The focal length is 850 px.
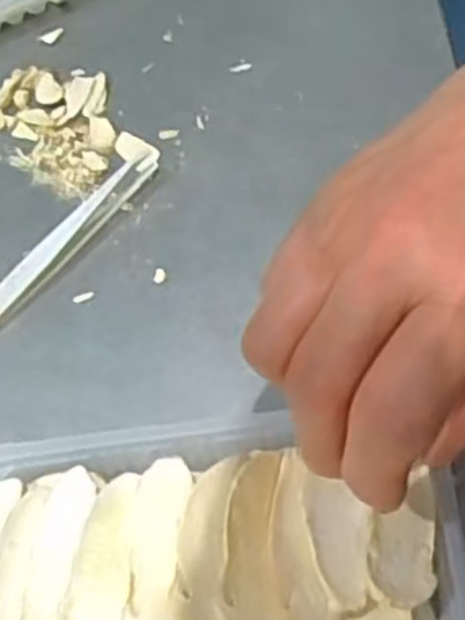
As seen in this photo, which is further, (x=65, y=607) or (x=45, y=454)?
(x=45, y=454)

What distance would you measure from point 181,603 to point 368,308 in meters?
0.101

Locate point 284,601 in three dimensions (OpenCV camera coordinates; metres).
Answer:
(0.016, 0.081, 0.259)

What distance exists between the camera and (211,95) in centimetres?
39.4

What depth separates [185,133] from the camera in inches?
15.14

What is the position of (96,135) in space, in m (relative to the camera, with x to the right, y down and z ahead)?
(-0.062, -0.080, 0.388)

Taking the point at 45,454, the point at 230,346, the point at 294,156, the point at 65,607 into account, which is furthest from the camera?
the point at 294,156

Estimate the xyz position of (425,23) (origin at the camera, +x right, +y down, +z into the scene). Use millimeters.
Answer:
(96, -143, 401)

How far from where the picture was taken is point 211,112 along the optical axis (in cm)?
38.7

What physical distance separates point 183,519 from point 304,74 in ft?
0.711

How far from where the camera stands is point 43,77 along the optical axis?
1.332 ft

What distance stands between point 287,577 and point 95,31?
28.2cm

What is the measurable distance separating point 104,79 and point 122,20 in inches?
1.64

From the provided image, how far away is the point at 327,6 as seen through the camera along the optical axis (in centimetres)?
41.7

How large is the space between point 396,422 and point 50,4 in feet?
1.046

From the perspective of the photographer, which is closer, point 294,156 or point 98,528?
point 98,528

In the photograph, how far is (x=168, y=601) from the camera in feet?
0.846

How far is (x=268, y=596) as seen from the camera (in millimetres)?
260

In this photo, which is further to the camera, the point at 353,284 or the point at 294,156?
the point at 294,156

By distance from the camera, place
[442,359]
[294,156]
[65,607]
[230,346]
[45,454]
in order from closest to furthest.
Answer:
[442,359], [65,607], [45,454], [230,346], [294,156]

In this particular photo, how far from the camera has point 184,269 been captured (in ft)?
1.153

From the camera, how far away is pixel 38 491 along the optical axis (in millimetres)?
290

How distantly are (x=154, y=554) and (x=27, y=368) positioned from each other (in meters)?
0.103
